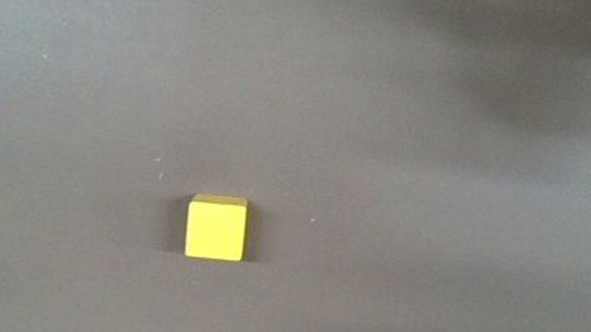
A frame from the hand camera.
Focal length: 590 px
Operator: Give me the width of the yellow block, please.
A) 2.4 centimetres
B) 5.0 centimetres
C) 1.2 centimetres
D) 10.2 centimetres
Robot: B) 5.0 centimetres
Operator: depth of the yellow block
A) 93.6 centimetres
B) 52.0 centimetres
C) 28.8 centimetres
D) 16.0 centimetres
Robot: B) 52.0 centimetres
